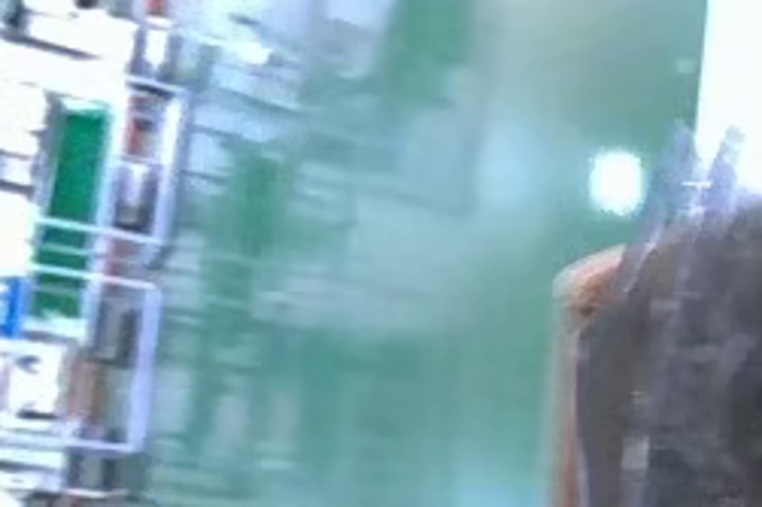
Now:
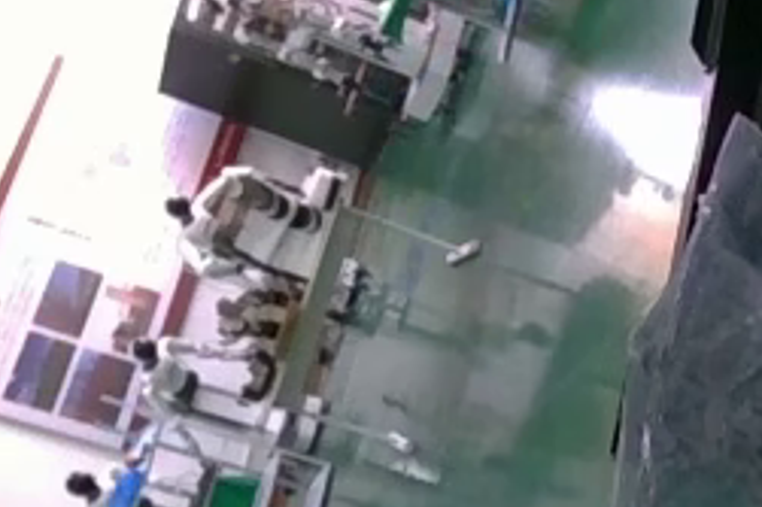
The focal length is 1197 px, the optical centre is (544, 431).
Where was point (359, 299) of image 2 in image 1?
out of view
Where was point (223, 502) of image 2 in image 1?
[73, 138]
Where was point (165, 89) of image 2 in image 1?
out of view
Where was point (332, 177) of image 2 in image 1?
out of view
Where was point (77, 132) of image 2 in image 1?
out of view
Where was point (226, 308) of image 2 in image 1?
out of view
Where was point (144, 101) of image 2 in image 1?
out of view
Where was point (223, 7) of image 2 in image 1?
out of view
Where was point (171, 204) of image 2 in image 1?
out of view
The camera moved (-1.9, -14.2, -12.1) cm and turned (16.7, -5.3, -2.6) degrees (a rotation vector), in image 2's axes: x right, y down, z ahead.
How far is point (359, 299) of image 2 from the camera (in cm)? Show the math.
Match in image 1: out of view, so can't triangulate
Depth ≈ 730.6 cm
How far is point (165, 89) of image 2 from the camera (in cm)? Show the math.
Match in image 1: out of view, so can't triangulate
Depth ≈ 717.7 cm
